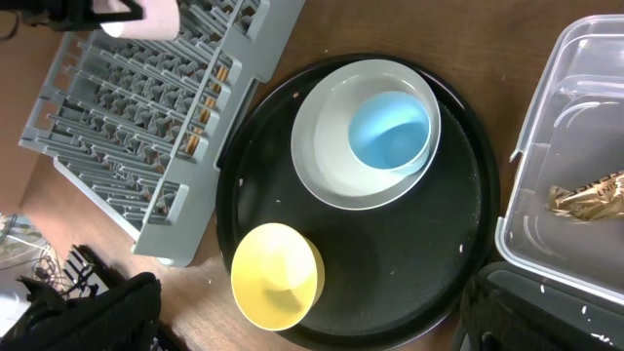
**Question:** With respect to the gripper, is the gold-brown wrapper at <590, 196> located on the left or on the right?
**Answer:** Right.

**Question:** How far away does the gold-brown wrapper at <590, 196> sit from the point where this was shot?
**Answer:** 264 mm.

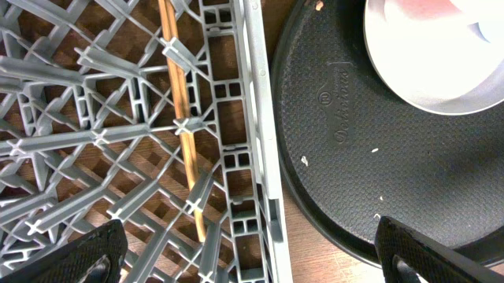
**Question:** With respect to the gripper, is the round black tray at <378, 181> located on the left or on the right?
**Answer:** Right.

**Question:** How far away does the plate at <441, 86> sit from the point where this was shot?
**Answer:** 263 mm.

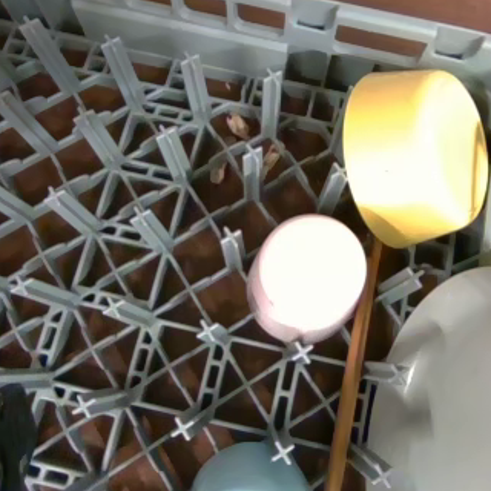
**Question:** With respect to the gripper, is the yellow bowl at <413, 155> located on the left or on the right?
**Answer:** Right.

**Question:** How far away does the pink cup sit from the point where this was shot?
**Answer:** 269 mm.

